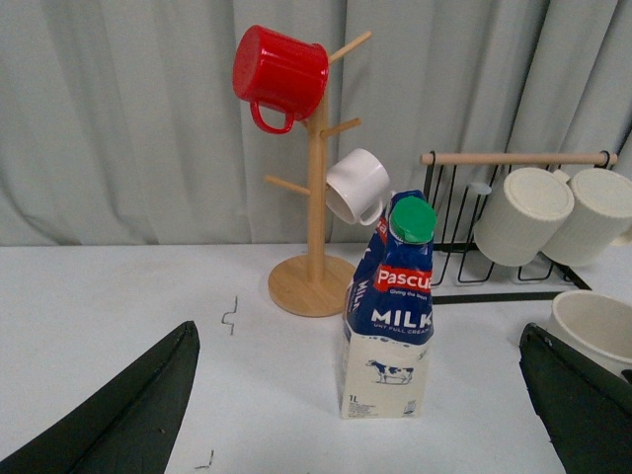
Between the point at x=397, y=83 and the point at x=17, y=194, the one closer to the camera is the point at x=397, y=83.
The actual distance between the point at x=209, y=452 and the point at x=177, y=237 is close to 13.8 inches.
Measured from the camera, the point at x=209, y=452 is 13.1 inches away.
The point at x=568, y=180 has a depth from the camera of 17.5 inches.
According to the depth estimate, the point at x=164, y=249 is 23.8 inches from the camera.
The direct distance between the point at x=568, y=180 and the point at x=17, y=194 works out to 28.1 inches.
